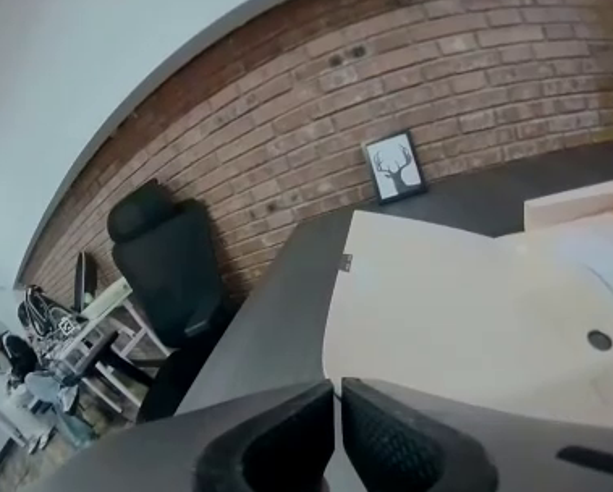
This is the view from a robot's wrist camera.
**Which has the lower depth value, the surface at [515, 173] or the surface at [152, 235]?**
That would be the surface at [515, 173].

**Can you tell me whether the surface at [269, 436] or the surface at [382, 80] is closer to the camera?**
Pretty sure it's the surface at [269, 436].

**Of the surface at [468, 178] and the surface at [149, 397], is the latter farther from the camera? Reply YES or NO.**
YES

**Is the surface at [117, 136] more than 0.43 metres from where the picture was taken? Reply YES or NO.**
YES

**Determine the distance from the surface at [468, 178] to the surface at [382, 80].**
I get 0.377 metres.

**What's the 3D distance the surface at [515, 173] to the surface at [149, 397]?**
The distance is about 1.441 metres.

